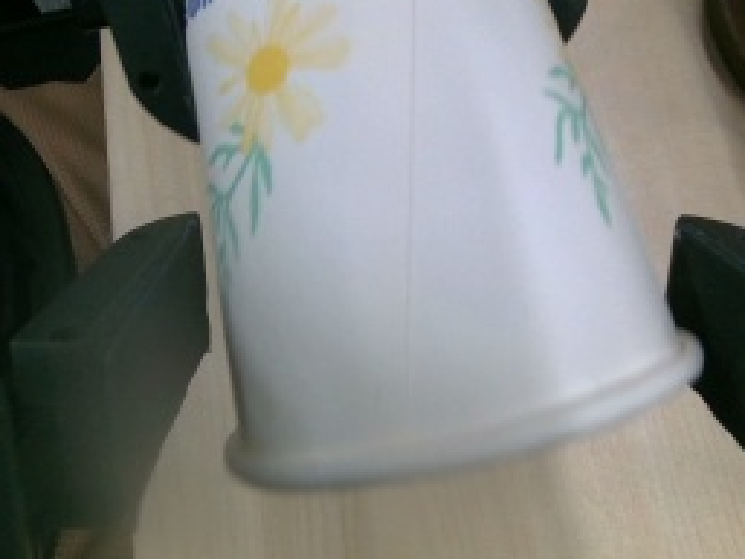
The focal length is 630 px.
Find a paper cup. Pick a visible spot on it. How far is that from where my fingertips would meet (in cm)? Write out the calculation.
Where the fingertips would meet: pixel (428, 247), depth ≈ 11.2 cm
Paper cup: pixel (418, 169), depth ≈ 7.0 cm
Forward = object depth - fingertip depth = 7.0 - 11.2 = -4.2 cm
Right of the fingertips ≈ -0.4 cm
Down from the fingertips ≈ -1.1 cm
Distance = √(forward² + right² + down²) = √((-4.2)² + (-0.4)² + (-1.1)²) = 4.4 cm
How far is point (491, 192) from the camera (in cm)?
7.0
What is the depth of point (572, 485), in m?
0.17
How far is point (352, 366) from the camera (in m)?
0.07
